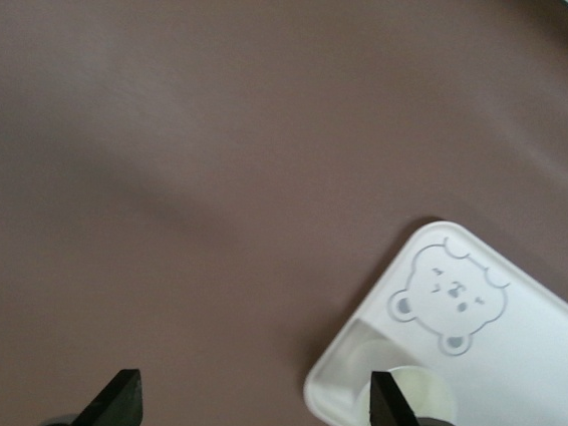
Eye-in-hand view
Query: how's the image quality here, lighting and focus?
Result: It's fairly dim and a bit soft, with a faint sheen on parts of the brown surface.
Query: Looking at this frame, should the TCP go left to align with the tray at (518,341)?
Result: no
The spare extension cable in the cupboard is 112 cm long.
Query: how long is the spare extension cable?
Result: The spare extension cable is 112 cm long.
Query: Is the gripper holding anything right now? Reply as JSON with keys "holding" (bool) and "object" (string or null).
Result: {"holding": false, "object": null}
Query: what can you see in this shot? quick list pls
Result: A white item with a bear face drawn on it, a round pale thing near its corner, a brown surface, and two dark gripper fingers.
